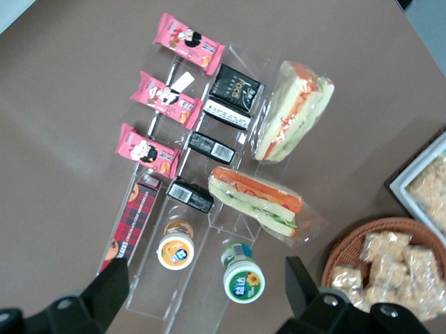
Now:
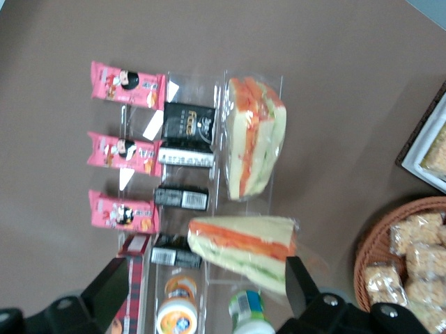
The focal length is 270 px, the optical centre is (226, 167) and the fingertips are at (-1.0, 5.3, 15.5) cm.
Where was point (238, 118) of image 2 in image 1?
[297, 83]
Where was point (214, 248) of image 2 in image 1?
[233, 192]
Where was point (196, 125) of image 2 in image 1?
[242, 92]
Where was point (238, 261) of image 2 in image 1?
[252, 207]
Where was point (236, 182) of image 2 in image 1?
[267, 143]
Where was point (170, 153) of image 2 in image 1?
[215, 105]
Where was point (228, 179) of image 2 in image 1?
[257, 143]
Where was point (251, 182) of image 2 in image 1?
[278, 148]
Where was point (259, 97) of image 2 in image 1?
[311, 76]
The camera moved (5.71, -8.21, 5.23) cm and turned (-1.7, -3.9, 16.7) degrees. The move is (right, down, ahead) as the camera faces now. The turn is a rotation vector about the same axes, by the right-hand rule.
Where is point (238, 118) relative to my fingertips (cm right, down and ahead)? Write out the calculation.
In image 1: (297, 83)
Lens distortion: small
Corrected for the turn = (297, 83) rotated by (1.7, 3.9, -16.7) degrees = (288, 53)
Disparity in y = 53 - 118 = -65 px
Pixels from centre = 53 - 167 = -114 px
Depth = (focal length * move down - pixels from centre * move ahead) / disparity = (270 * (-8.21) - (-114) * 5.23) / (-65) = (-2216.7 - (-596.22)) / (-65) = -1620.48 / (-65) = 24.9 cm
Right of the camera = (x - centre x) * depth / focal length = (238 - 226) * 24.9 / 270 = 1.1 cm
Down from the camera = (y - centre y) * depth / focal length = (118 - 167) * 24.9 / 270 = -4.5 cm
From the fingertips = (right, down, depth) - fingertips = (1.1, -4.5, 24.9) - (-1.0, 5.3, 15.5) = (2.1, -9.8, 9.4) cm
Would the fingertips close on that exact spot? no
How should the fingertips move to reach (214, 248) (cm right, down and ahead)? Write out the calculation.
In image 1: (233, 192)
Lens distortion: small
Corrected for the turn = (233, 192) rotated by (1.7, 3.9, -16.7) degrees = (257, 178)
Disparity in y = 178 - 248 = -70 px
Pixels from centre = 178 - 167 = 11 px
Depth = (focal length * move down - pixels from centre * move ahead) / disparity = (270 * (-8.21) - 11 * 5.23) / (-70) = (-2216.7 - 57.53) / (-70) = -2274.23 / (-70) = 32.5 cm
Right of the camera ≈ -1.3 cm
Down from the camera ≈ 9.9 cm
From the fingertips = (right, down, depth) - fingertips = (-1.3, 9.9, 32.5) - (-1.0, 5.3, 15.5) = (-0.3, 4.6, 17.0) cm
Would the fingertips close on that exact spot? no
